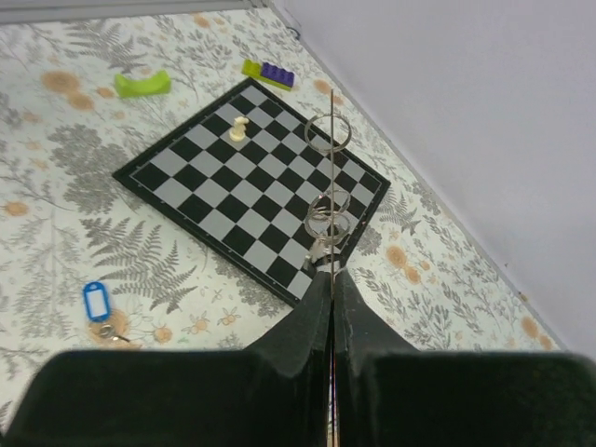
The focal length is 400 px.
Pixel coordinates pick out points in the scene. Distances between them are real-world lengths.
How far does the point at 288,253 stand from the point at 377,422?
1.734ft

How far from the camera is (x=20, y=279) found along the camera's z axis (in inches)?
17.67

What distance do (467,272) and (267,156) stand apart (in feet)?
1.331

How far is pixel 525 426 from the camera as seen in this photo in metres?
0.028

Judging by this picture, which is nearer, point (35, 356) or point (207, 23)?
point (35, 356)

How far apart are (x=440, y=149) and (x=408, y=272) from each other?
0.265 m

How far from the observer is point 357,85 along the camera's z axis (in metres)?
0.842

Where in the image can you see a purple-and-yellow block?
(268,72)

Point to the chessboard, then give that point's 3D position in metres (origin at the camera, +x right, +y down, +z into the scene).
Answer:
[216,176], at (-0.114, -0.066, 0.583)

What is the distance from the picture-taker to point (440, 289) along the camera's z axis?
0.657 metres

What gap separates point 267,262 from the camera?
54.4 centimetres

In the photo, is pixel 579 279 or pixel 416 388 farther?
pixel 579 279

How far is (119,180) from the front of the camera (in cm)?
52.6

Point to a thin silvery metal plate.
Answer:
(331,121)

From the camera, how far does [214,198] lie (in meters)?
0.563

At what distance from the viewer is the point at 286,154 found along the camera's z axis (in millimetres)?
655

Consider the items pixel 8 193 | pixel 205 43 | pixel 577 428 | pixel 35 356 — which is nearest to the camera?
pixel 577 428

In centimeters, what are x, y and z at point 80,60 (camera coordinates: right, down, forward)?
(-32.0, -24.0, 62.6)

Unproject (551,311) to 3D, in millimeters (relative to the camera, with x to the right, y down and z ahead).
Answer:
(479, 166, 714)

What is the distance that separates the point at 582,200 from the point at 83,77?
784 millimetres

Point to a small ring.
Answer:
(108, 331)
